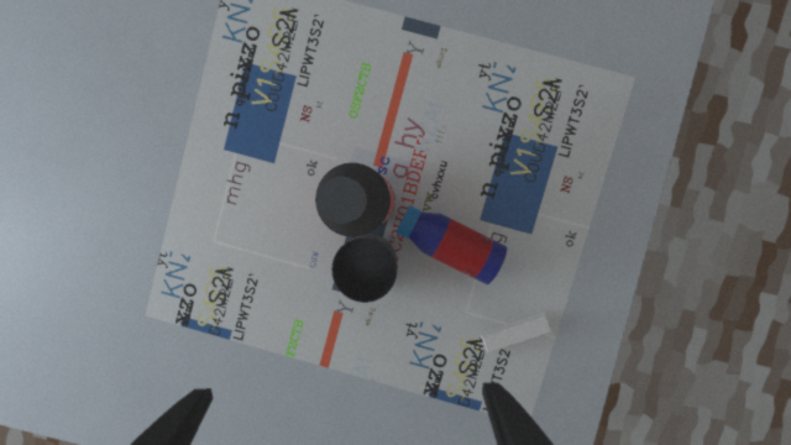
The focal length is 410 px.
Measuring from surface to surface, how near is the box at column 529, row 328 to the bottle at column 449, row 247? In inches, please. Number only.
2.0
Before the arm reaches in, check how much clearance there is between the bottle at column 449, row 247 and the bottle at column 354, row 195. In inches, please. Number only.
0.5
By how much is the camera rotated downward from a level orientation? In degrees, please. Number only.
86
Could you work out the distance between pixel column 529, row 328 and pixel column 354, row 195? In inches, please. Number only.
9.9
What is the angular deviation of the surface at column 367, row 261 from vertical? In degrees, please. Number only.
90
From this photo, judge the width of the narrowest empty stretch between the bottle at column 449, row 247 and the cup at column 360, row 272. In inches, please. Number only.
0.5
